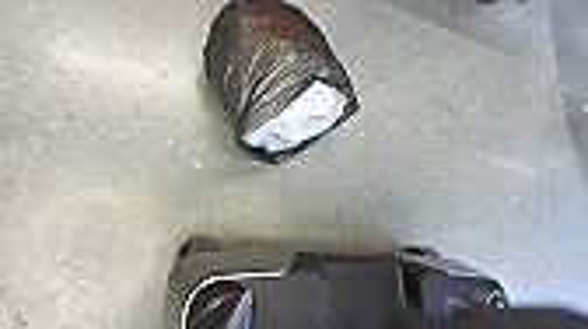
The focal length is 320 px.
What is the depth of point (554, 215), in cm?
124.7
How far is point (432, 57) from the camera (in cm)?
107.1
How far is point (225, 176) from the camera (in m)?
0.757
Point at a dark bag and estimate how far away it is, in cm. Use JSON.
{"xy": [260, 68], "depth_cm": 58.6}
